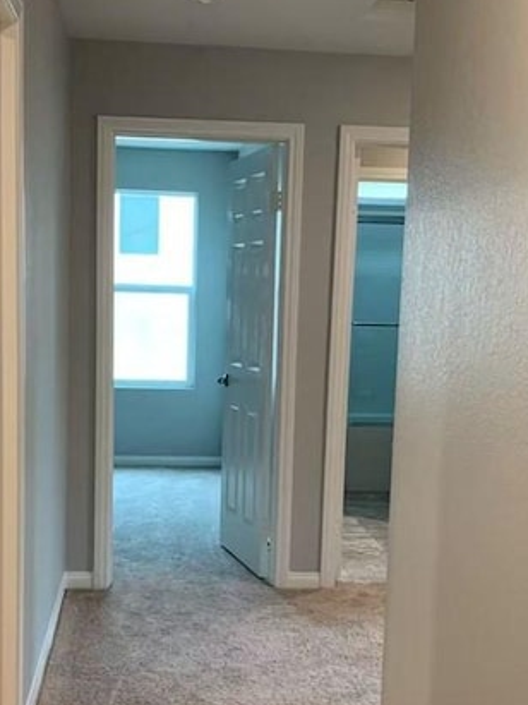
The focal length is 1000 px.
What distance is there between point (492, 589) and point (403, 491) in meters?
0.70

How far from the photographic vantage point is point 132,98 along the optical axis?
442cm

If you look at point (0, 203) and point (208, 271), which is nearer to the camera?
point (0, 203)

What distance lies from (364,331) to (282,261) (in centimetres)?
307

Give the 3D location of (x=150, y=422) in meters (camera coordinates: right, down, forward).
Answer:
(-0.91, 0.57, 7.94)

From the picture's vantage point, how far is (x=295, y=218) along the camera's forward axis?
4561 millimetres

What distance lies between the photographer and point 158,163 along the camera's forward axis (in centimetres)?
785

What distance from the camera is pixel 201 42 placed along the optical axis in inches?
173

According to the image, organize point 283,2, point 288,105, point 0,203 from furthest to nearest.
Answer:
point 288,105 → point 283,2 → point 0,203

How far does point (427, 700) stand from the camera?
2.38 metres

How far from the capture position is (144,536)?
5602 mm

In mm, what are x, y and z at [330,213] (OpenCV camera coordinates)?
(296, -622, 4586)

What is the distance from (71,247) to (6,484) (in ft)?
5.97

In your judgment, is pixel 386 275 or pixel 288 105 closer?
pixel 288 105

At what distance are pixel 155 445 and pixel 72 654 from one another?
14.2 feet

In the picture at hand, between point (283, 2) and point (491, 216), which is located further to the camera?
point (283, 2)

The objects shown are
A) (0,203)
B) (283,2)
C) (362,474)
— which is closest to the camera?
(0,203)

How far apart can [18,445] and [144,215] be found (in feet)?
17.5

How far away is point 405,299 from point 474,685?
1.06 meters

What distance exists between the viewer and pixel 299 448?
4648 millimetres

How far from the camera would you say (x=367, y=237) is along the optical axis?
24.9 ft

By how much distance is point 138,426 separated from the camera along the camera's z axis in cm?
792

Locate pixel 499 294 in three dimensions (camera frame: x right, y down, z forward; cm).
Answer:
(47, -11, 202)
